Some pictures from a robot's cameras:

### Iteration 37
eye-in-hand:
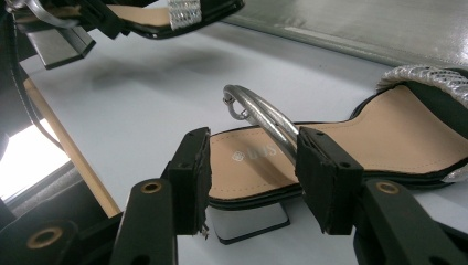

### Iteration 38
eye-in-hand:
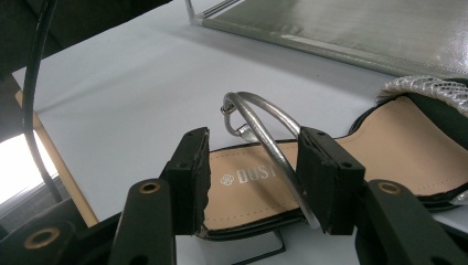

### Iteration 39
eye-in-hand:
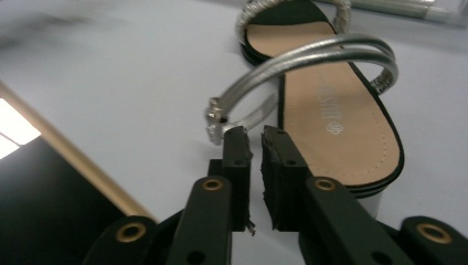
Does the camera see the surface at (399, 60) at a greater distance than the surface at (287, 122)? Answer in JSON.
{"answer": true}
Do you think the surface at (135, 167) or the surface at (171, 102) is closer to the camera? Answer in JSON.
{"answer": "surface at (135, 167)"}
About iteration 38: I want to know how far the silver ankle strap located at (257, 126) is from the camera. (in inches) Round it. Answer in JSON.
{"answer_in": 4}
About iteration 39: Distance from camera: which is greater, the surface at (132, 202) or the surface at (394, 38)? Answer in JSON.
{"answer": "surface at (394, 38)"}
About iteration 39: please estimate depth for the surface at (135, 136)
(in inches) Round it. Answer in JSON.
{"answer_in": 8}
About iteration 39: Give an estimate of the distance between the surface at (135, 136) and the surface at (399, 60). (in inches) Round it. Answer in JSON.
{"answer_in": 9}
